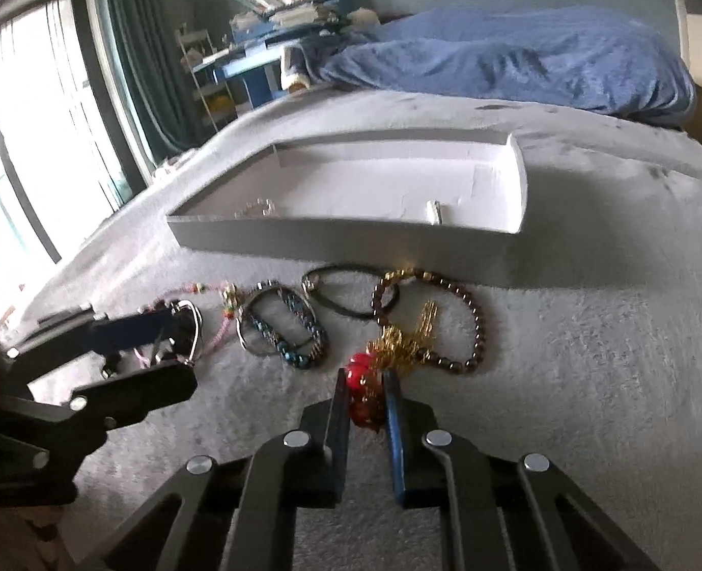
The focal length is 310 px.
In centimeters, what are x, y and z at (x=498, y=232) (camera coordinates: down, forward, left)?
(-2.7, 13.8, -7.1)

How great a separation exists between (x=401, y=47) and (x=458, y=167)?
33.98 inches

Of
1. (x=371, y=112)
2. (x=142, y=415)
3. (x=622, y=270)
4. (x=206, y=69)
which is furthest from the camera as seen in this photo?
(x=206, y=69)

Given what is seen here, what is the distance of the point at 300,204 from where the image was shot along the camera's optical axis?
0.28m

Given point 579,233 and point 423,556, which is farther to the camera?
point 579,233

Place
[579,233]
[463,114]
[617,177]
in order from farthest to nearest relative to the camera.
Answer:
[463,114] → [617,177] → [579,233]

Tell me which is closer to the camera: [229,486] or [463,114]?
[229,486]

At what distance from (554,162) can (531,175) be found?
65 millimetres

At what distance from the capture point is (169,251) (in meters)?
0.29

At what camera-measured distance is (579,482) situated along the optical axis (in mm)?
75

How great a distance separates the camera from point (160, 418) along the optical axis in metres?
0.14

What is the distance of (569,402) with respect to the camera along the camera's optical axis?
0.332 ft

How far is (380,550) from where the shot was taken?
0.08 m

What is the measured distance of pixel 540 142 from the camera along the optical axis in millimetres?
339

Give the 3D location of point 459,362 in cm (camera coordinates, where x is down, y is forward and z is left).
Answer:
(3.3, 12.9, -4.7)

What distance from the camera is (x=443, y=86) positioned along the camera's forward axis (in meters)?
0.78

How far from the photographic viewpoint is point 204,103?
5.822 ft

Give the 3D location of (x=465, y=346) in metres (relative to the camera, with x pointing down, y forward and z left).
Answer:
(0.028, 0.138, -0.053)

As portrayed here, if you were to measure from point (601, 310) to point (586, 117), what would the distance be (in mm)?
633

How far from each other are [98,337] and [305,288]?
125mm

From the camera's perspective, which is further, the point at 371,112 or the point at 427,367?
the point at 371,112

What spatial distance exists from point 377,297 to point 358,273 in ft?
0.11

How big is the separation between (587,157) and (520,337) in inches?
13.10
